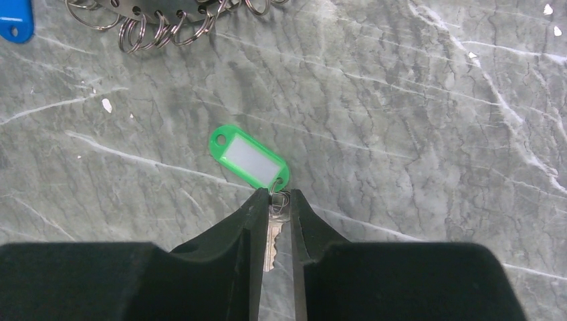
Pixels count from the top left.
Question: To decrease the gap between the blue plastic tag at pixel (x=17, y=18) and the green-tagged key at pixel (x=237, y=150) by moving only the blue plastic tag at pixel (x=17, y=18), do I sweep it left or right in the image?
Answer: right

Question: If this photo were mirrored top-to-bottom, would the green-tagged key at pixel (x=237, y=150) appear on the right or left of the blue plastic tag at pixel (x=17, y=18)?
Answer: right

